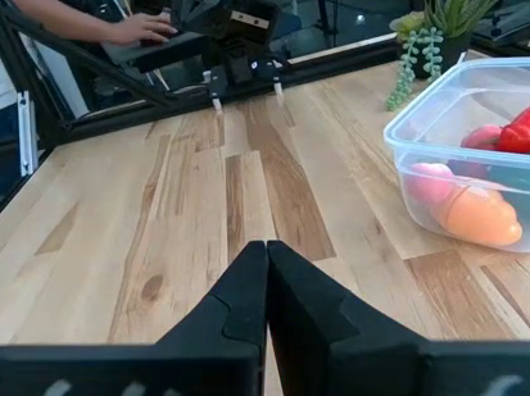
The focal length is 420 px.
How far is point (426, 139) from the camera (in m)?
0.344
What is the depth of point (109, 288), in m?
0.366
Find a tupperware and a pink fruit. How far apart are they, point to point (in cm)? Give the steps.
Tupperware: pixel (520, 187), depth ≈ 24.6 cm
Pink fruit: pixel (429, 186), depth ≈ 29.2 cm
Difference in the image plane ≈ 3.3 cm
Depth difference = 29.2 - 24.6 = 4.6 cm
Straight-line distance = √(difference in the image plane² + depth difference²) = √(3.3² + 4.6²) = 5.7 cm
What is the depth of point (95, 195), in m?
0.541
